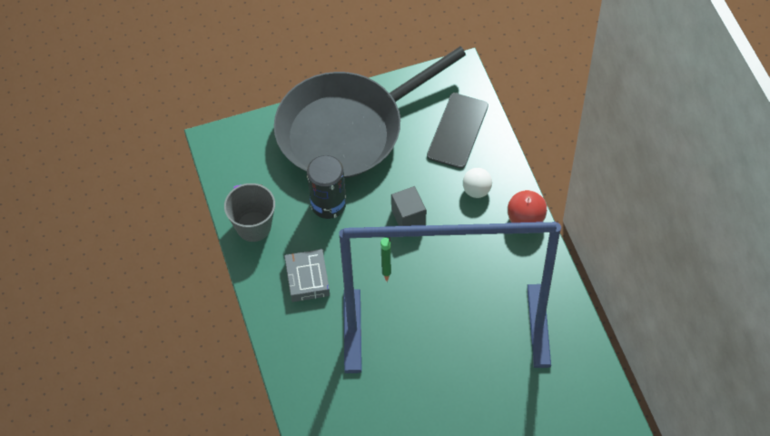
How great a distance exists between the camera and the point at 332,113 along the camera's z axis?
108.23 inches

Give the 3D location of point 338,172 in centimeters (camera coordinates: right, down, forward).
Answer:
(-8.4, -8.2, 254.1)

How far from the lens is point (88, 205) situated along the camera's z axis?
3.656 meters

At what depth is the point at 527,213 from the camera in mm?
2561

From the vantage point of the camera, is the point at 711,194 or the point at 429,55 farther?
the point at 429,55

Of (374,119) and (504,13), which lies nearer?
(374,119)

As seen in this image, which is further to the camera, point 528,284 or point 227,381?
point 227,381

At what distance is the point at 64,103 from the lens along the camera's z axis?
3821 millimetres

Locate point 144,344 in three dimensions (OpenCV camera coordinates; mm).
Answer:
(-583, 307, 3453)

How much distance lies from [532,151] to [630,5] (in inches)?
40.86

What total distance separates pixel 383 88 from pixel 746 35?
1553mm

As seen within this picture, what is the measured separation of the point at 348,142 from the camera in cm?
271.4

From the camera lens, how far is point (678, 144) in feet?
8.768

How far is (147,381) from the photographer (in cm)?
340.4

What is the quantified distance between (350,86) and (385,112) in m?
0.090

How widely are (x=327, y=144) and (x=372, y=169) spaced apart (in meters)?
0.102

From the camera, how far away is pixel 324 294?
8.347 ft
